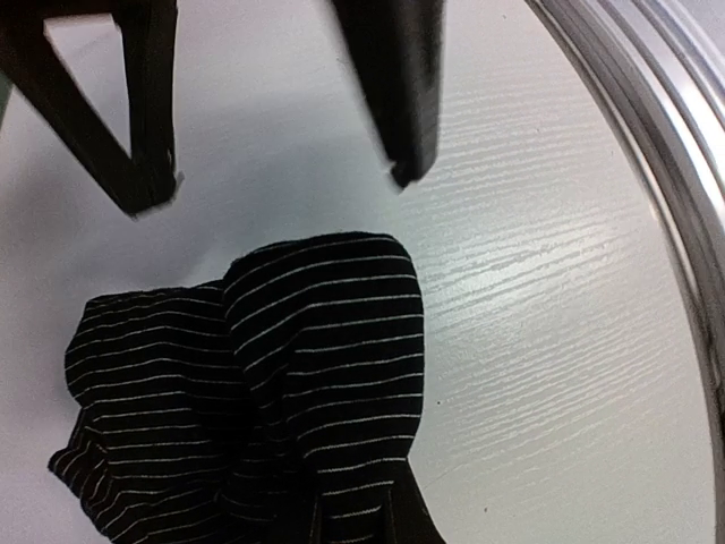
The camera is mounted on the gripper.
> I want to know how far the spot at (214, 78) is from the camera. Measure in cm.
The camera is 16 centimeters from the spot at (214, 78).
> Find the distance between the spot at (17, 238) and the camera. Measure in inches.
About 6 inches from the camera.
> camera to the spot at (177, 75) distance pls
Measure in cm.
That's 17 centimeters.
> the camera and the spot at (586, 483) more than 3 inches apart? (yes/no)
yes
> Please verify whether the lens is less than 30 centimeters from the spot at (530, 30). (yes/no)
yes
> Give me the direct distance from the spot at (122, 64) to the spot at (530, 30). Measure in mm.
It comes to 222 millimeters.
